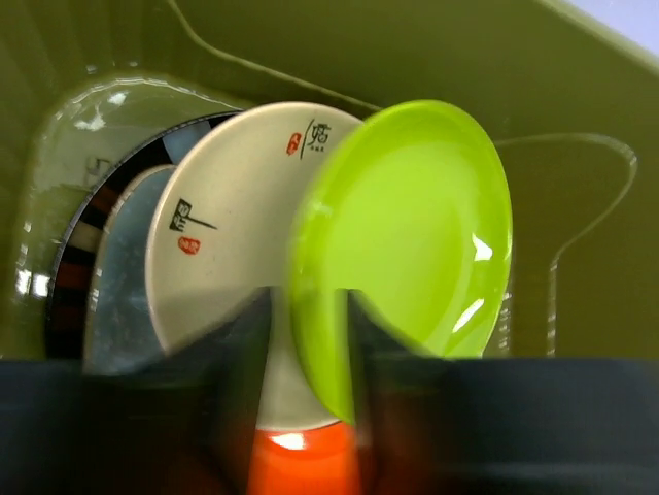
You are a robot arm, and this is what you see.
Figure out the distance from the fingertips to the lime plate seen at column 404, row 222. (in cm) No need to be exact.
6
